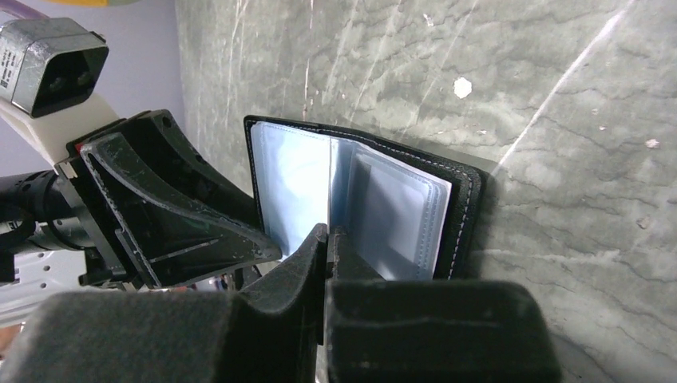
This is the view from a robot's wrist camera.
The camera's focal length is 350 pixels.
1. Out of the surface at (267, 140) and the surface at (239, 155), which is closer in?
Should be the surface at (267, 140).
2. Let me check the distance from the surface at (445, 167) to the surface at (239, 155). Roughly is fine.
Approximately 28cm.
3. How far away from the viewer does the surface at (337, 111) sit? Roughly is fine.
19cm.
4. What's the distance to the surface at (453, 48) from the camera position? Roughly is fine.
Roughly 12cm from the viewpoint.
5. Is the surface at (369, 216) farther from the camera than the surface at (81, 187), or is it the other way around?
Farther: the surface at (81, 187)
